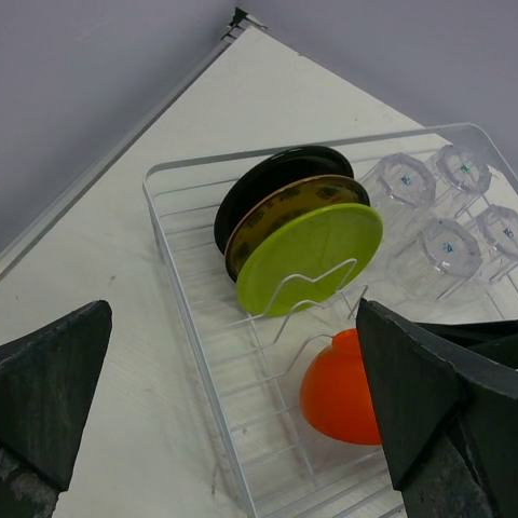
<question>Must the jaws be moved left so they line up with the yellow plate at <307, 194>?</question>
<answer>no</answer>
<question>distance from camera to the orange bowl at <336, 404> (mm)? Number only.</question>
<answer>314</answer>
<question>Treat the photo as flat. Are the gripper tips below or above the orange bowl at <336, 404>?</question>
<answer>above</answer>
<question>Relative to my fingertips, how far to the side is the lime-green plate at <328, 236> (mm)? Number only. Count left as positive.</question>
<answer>-74</answer>
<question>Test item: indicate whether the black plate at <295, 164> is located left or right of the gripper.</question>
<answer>right</answer>
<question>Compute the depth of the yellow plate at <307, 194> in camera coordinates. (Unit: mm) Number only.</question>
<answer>352</answer>
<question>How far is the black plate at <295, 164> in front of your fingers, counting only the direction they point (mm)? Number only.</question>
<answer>221</answer>
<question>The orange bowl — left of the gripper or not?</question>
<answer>no</answer>
